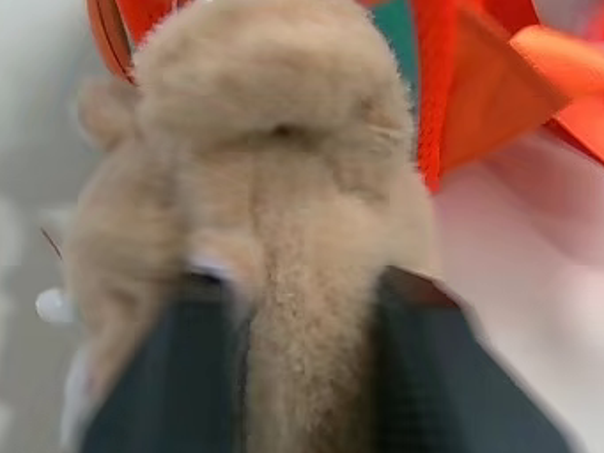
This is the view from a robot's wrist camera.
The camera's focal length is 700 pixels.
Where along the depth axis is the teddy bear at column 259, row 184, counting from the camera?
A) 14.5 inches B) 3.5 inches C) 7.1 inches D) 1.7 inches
B)
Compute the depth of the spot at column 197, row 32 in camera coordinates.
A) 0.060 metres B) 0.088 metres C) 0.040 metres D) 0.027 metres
B)
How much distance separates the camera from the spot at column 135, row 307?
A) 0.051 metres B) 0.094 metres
B)
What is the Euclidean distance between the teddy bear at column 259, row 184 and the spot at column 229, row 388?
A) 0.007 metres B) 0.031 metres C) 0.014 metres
B)
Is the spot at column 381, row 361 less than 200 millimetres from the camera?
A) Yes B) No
A)
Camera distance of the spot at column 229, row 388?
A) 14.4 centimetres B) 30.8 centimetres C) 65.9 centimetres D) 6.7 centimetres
D)
